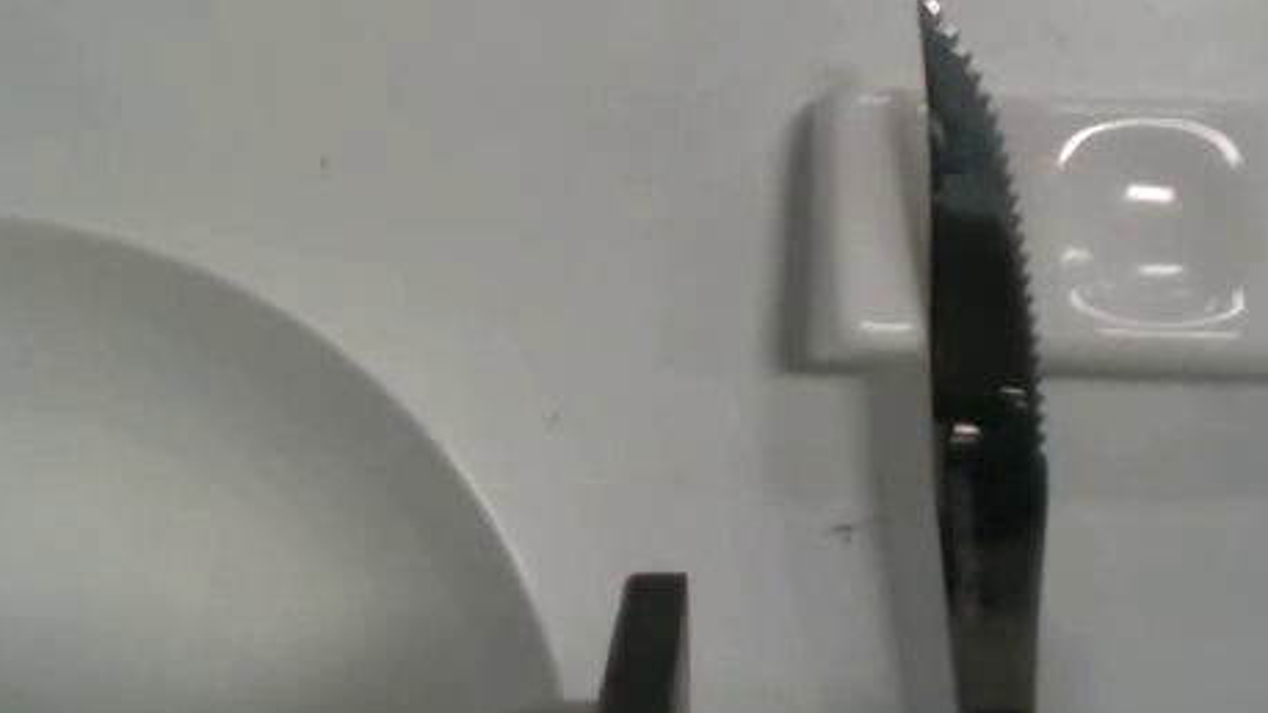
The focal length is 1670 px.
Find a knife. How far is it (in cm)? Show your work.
Location: (982, 310)
Endpoints: (935, 450), (1042, 445)
Size in pixels = √((1042 - 935)² + (450 - 445)²) = 107 px
Actual size ≈ 1.6 cm
Distance = focal length × actual size / size in pixels = 1670 × 1.6 / 107 = 25.0 cm
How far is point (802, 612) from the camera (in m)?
0.265
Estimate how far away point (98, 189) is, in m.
0.257
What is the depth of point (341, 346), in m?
0.244
